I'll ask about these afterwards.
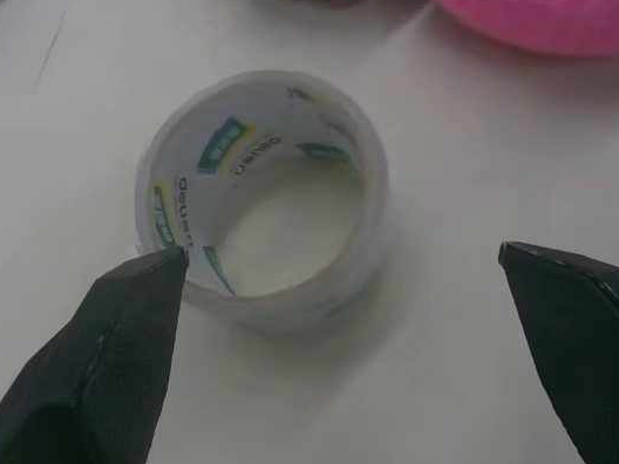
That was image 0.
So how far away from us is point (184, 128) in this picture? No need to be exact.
About 16 cm from the camera.
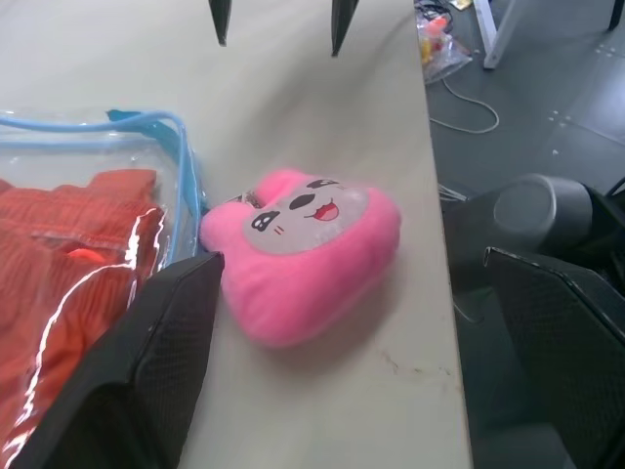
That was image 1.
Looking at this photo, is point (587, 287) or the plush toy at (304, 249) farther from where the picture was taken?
The more distant is the plush toy at (304, 249).
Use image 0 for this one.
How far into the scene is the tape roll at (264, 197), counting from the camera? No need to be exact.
Close to 19 cm.
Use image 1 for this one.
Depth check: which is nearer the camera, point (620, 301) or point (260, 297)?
Closer: point (620, 301)
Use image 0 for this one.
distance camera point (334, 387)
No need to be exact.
I'd say 17 cm.
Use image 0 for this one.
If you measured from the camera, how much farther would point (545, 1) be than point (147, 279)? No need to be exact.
9 cm more distance.
